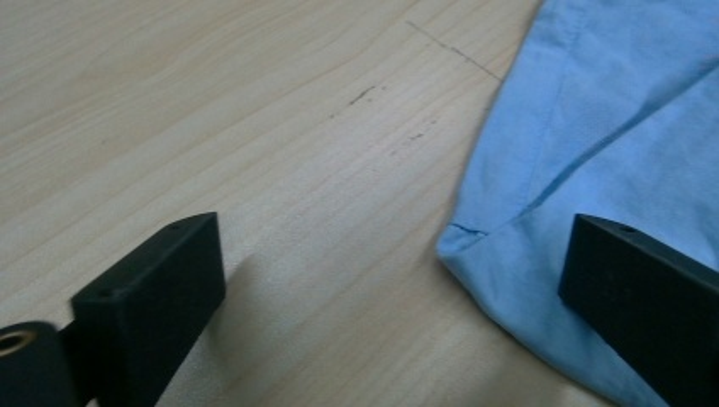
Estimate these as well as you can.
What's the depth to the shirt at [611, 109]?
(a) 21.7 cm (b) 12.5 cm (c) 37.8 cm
(b) 12.5 cm
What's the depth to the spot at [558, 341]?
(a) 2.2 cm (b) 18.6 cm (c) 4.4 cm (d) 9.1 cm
(d) 9.1 cm
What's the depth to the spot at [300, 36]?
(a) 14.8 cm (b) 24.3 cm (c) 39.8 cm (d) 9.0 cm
(a) 14.8 cm
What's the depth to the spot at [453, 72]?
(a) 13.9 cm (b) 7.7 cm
(a) 13.9 cm
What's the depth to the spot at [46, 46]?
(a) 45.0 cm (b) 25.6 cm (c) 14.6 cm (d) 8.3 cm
(c) 14.6 cm
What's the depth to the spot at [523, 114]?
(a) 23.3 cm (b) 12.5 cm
(b) 12.5 cm
